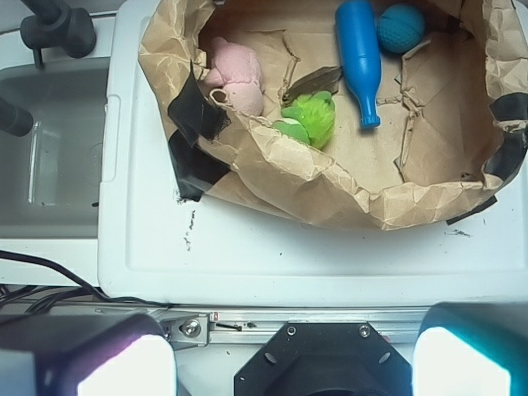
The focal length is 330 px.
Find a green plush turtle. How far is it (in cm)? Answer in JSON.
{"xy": [313, 116], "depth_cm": 25.8}
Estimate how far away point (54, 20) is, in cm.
28.3
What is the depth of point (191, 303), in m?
0.29
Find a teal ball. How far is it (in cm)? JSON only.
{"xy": [400, 28], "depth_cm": 26.7}
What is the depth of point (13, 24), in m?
0.33
